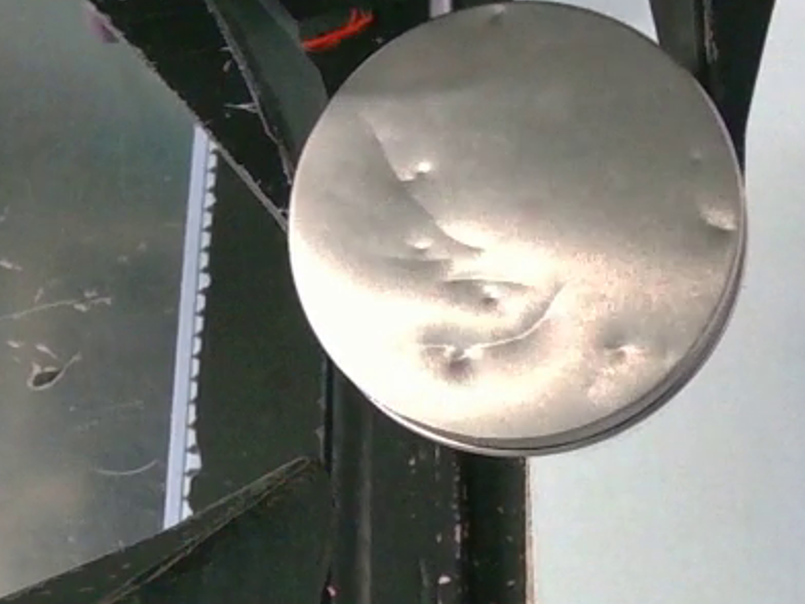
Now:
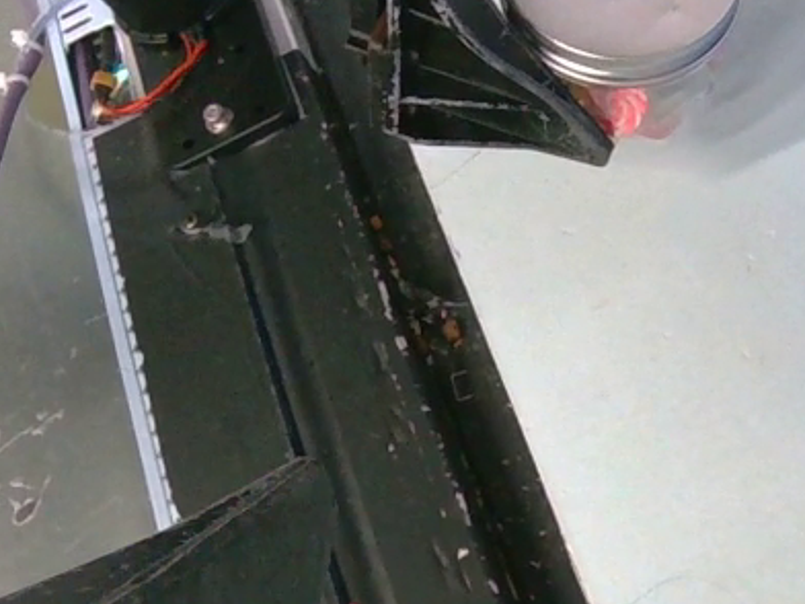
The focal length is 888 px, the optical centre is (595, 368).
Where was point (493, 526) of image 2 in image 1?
[471, 561]
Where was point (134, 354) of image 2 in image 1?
[200, 274]
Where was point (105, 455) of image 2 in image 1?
[141, 357]
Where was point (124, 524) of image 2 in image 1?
[138, 430]
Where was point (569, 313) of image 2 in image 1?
hidden
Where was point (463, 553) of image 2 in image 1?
[443, 580]
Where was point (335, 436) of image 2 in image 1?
[365, 431]
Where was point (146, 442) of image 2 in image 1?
[185, 363]
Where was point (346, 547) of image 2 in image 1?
[341, 533]
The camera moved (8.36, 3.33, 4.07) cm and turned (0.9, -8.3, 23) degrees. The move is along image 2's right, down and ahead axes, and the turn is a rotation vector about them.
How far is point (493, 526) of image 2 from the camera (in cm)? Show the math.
Same point in image 1: (471, 561)
Lens distortion: small
Without the rotation = (471, 561) rotated by (-0.9, 8.3, -23) degrees = (685, 582)
Disparity in x = 685 - 493 = 192 px
Pixels from centre = 685 - 595 = 90 px
Depth = (focal length × move right - pixels from centre × move ahead) / disparity = (888 × 8.36 - 90 × 4.07) / 192 = (7423.68 - 366.3) / 192 = 7057.38 / 192 = 36.8 cm
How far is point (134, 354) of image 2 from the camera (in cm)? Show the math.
Same point in image 1: (200, 274)
Lens distortion: small
Without the rotation = (200, 274) rotated by (-0.9, 8.3, -23) degrees = (341, 421)
Disparity in x = 341 - 134 = 207 px
Pixels from centre = 341 - 595 = -254 px
Depth = (focal length × move right - pixels from centre × move ahead) / disparity = (888 × 8.36 - (-254) × 4.07) / 207 = (7423.68 - (-1033.78)) / 207 = 8457.46 / 207 = 40.9 cm
